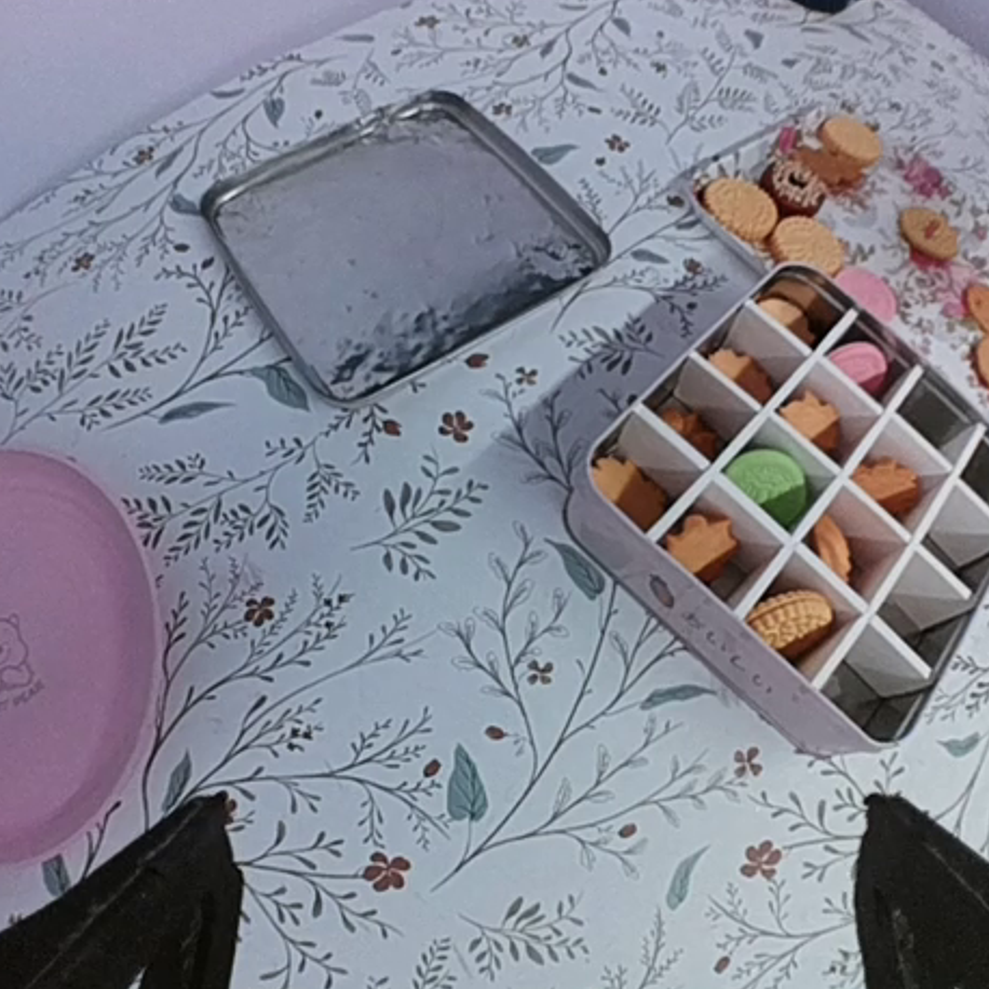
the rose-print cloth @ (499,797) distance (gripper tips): 0.214m
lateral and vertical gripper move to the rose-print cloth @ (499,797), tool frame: 0.019m to the left, 0.160m down
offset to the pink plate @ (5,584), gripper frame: 0.261m to the left, 0.084m down, 0.174m forward
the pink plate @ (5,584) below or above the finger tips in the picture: above
